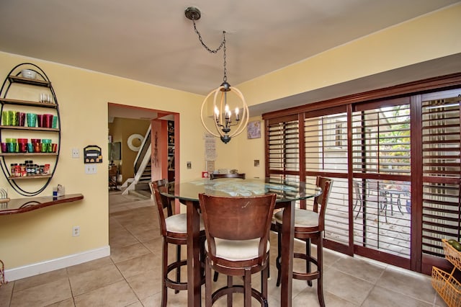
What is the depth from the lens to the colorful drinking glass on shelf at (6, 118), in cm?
218.4
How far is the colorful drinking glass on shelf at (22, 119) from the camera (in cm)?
225.0
